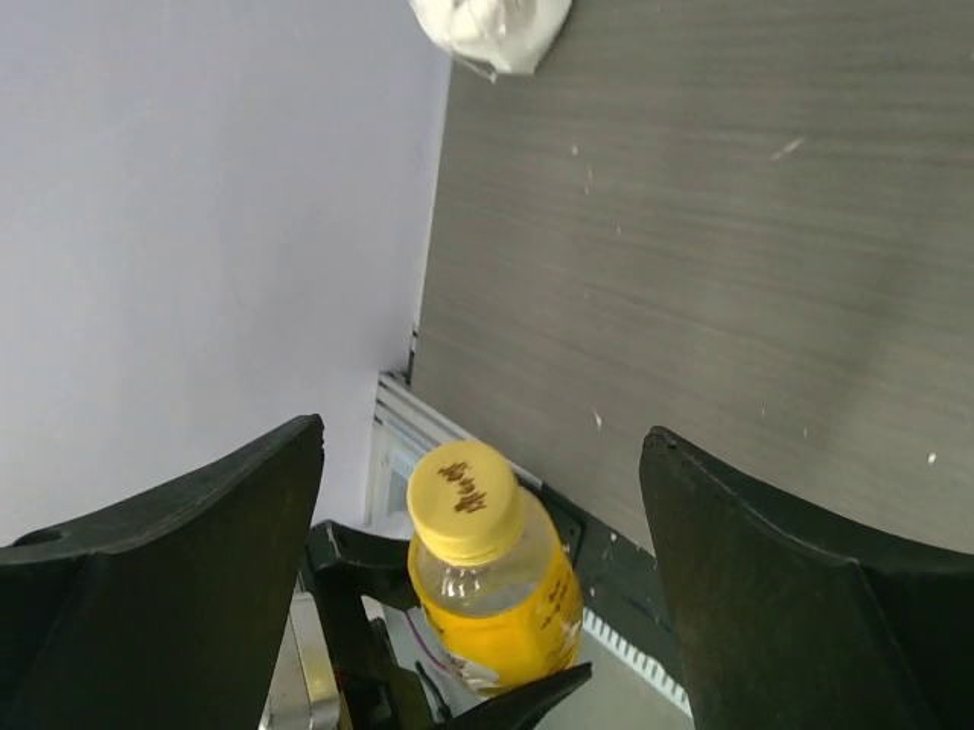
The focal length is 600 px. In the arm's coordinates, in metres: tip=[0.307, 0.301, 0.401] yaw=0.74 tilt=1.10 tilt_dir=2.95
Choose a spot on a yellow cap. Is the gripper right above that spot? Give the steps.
Yellow cap: pixel (464, 501)
Spot straight below the gripper: (912, 366)
Error right in the picture ≈ -0.010 m
Error up in the picture ≈ -0.020 m
Picture right, in the arm's axes = (cos(yaw), sin(yaw)) = (cos(0.74), sin(0.74)) = (0.738, 0.674)
Picture up, in the arm's axes = (-sin(yaw), cos(yaw)) = (-0.674, 0.738)
Move = error right × picture right + error up × picture up = -0.010 × (0.738, 0.674) + (-0.020) × (-0.674, 0.738) = (0.006, -0.022) m
Target = tip + move = (0.307, 0.301) + (0.006, -0.022) = (0.313, 0.279) m
Length of the move = √(0.006² + (-0.022)²) = 0.023 m
Lined up (within 0.02 m)? 0.023 ≥ 0.02, so no
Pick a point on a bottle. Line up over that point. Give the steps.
Bottle: pixel (495, 584)
Spot straight below the gripper: (912, 366)
Error right in the picture ≈ -0.022 m
Error up in the picture ≈ -0.054 m
Picture right, in the arm's axes = (cos(yaw), sin(yaw)) = (cos(0.74), sin(0.74)) = (0.738, 0.674)
Picture up, in the arm's axes = (-sin(yaw), cos(yaw)) = (-0.674, 0.738)
Move = error right × picture right + error up × picture up = -0.022 × (0.738, 0.674) + (-0.054) × (-0.674, 0.738) = (0.020, -0.055) m
Target = tip + move = (0.307, 0.301) + (0.020, -0.055) = (0.327, 0.246) m
Length of the move = √(0.020² + (-0.055)²) = 0.059 m
Already lined up (within 0.02 m)? 0.059 ≥ 0.02, so no
